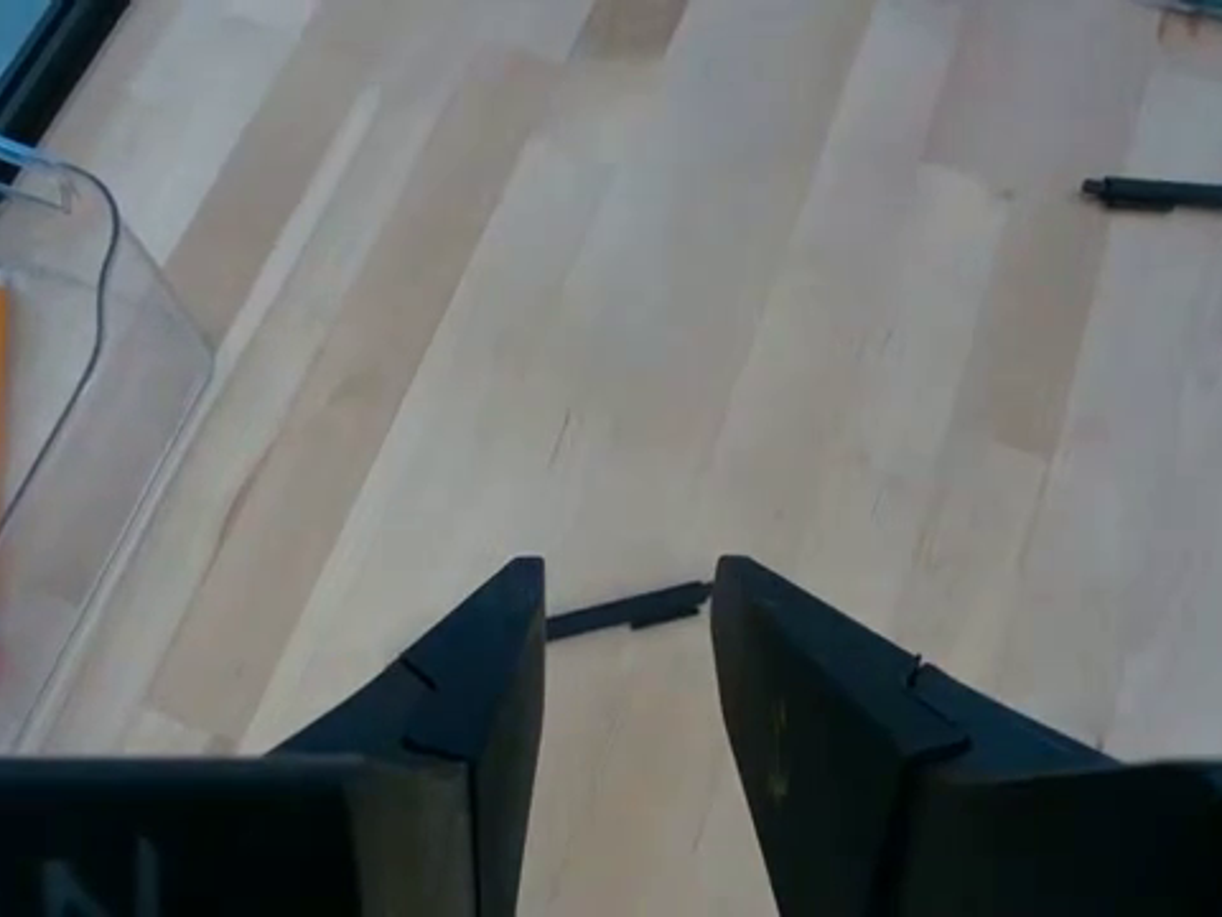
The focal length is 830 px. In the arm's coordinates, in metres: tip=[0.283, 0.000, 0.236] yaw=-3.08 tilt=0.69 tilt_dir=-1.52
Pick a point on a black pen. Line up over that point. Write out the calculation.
Black pen: at (1123, 192)
Where the gripper would land: (576, 712)
Offset right in the picture ≈ 0.267 m
Offset up in the picture ≈ 0.236 m
Picture right, in the arm's axes = (cos(yaw), sin(yaw)) = (cos(-3.08), sin(-3.08)) = (-0.998, -0.062)
Picture up, in the arm's axes = (-sin(yaw), cos(yaw)) = (0.062, -0.998)
Move = offset right × picture right + offset up × picture up = 0.267 × (-0.998, -0.062) + 0.236 × (0.062, -0.998) = (-0.252, -0.252) m
New position = tip + move = (0.283, 0.000) + (-0.252, -0.252) = (0.031, -0.252) m
Distance to move = √((-0.252)² + (-0.252)²) = 0.356 m
Lined up before the move (within 0.02 m)? 0.356 ≥ 0.02, so no
